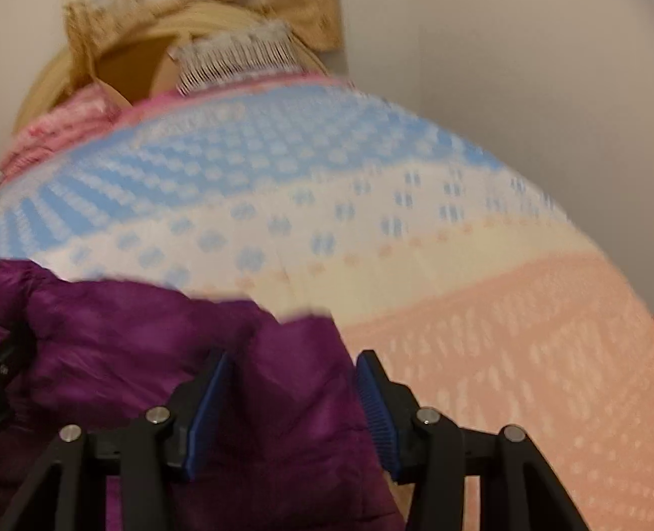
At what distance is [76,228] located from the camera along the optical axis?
344mm

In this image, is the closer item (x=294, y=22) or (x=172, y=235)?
(x=172, y=235)

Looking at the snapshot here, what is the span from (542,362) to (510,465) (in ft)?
0.571

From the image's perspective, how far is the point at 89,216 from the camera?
0.367m

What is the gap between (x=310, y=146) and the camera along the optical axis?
1.581ft

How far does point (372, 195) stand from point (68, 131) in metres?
1.260

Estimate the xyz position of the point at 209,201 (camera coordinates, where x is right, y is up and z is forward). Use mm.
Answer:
(-147, 82, 365)

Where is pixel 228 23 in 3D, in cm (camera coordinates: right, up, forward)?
(-43.7, 121.6, 112.2)

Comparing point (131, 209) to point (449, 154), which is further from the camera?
point (449, 154)

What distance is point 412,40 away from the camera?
1.441 meters

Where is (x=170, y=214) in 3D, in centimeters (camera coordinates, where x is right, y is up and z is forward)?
(-19.5, 6.7, 35.1)

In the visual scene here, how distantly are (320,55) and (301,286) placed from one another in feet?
5.437

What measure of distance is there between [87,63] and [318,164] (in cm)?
154.7

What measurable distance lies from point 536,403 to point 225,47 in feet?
5.104

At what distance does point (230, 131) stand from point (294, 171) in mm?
284

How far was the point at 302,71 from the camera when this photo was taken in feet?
3.952

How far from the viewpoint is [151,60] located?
111.2 cm

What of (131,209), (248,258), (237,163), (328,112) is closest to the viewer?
(248,258)

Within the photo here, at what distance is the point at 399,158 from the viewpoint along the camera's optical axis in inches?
17.06

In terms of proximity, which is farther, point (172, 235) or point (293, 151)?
point (293, 151)

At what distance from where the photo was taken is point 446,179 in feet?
1.262

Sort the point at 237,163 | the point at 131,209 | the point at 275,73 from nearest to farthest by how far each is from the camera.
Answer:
the point at 131,209 < the point at 237,163 < the point at 275,73

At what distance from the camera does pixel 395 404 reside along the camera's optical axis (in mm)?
79
